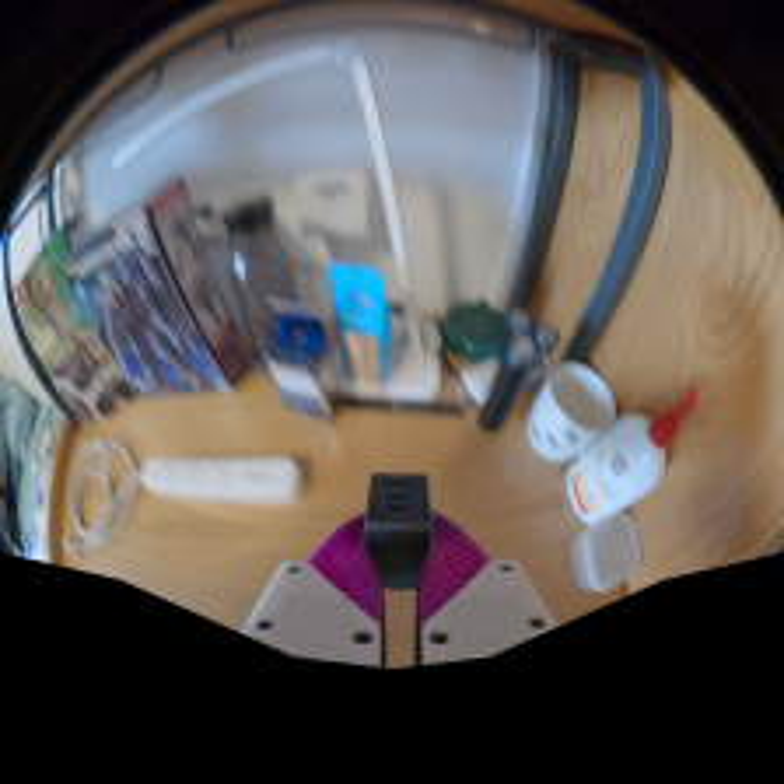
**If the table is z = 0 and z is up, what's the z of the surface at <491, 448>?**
about 0.0cm

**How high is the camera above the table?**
about 32.6cm

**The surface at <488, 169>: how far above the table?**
about 25.1cm

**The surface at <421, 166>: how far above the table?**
about 24.5cm

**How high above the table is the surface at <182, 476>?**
about 2.7cm

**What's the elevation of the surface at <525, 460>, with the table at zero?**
about 0.0cm

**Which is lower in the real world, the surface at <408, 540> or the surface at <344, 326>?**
the surface at <344, 326>

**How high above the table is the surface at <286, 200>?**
about 20.7cm

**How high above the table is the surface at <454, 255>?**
about 9.8cm

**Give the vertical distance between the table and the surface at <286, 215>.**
about 18.3cm

